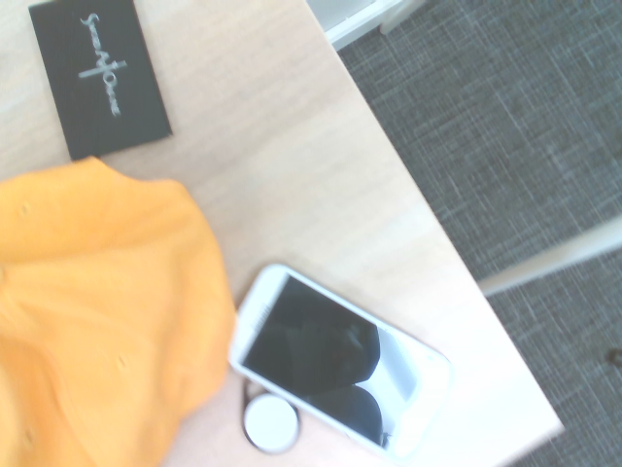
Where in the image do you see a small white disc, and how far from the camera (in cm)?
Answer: [270, 425], 34.9 cm
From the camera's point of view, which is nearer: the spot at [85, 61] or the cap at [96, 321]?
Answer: cap at [96, 321]
